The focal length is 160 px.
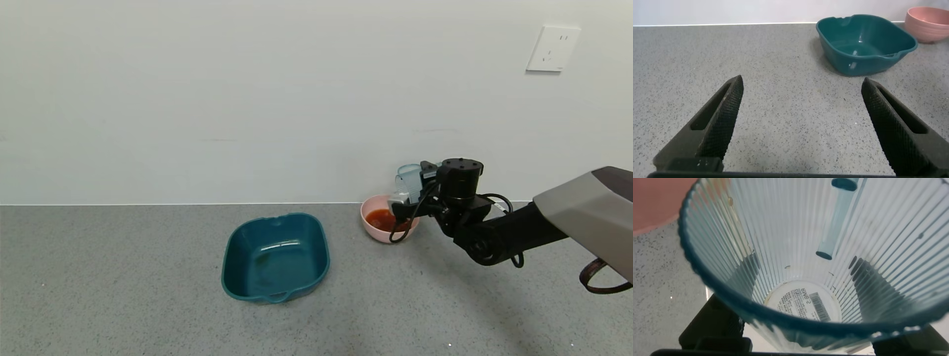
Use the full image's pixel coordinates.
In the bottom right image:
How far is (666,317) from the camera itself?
0.249m

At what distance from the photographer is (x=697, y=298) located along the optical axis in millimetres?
310

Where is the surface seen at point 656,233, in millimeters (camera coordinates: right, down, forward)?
(-142, -38, 169)

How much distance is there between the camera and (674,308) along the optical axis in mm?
259

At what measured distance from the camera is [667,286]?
0.221 m

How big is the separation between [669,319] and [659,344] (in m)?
0.048

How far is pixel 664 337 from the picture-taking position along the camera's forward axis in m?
0.269

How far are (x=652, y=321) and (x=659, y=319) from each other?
0.039ft

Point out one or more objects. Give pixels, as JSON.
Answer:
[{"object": "cup", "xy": [801, 242]}, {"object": "pink bowl", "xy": [657, 203]}]

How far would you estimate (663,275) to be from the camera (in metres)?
0.204

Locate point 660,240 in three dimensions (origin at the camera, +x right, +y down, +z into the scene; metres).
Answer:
(-0.145, -0.032, 0.178)

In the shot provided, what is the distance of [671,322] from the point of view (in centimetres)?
26.7

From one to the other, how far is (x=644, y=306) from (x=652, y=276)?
0.141 feet

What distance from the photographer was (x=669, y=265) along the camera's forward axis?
20.6 cm
